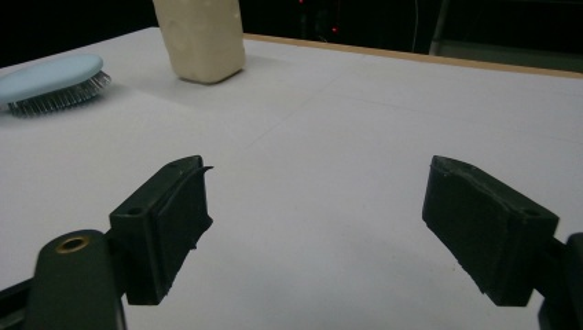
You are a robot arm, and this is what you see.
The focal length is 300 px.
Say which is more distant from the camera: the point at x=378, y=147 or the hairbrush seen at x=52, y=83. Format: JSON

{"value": "hairbrush seen at x=52, y=83"}

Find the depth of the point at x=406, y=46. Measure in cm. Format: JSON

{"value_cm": 162.4}

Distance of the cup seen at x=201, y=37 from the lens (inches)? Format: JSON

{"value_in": 13.5}

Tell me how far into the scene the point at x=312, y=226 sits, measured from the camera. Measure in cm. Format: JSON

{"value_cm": 19.0}

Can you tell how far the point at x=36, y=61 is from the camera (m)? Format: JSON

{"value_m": 0.505}

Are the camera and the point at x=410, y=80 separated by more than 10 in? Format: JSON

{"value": true}

